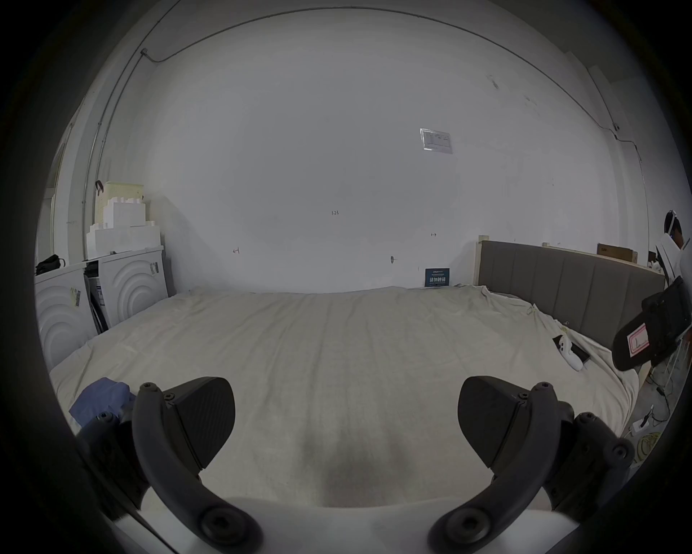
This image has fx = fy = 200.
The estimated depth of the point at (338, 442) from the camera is 271 mm.
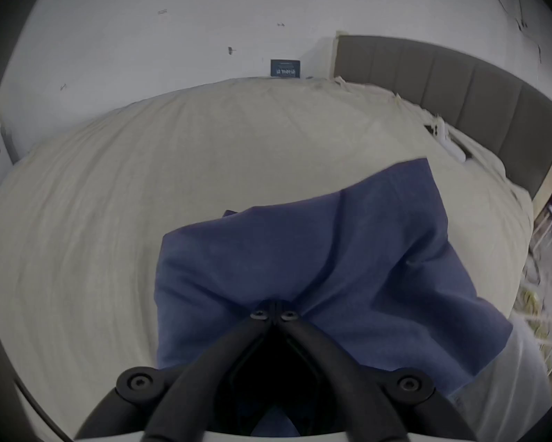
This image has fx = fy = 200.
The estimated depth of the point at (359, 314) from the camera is 119 mm.
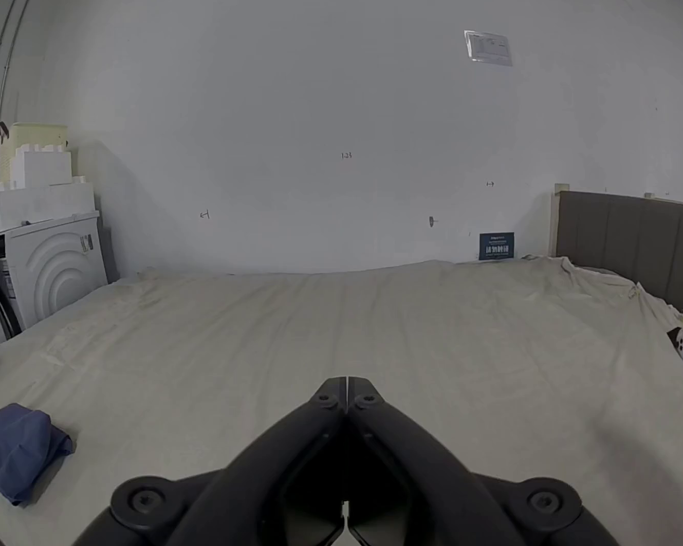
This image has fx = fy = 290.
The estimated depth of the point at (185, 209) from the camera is 1178 mm.
